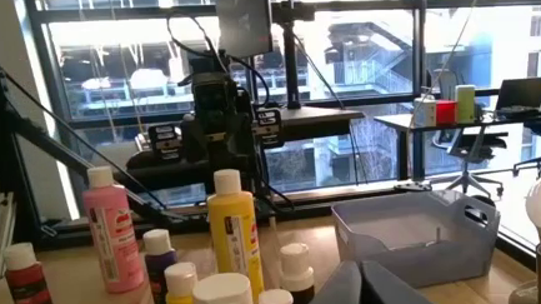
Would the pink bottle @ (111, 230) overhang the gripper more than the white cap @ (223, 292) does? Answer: Yes
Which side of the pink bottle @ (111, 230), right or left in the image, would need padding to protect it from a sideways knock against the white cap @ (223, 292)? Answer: Right
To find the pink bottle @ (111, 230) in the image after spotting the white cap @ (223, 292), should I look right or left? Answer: Left
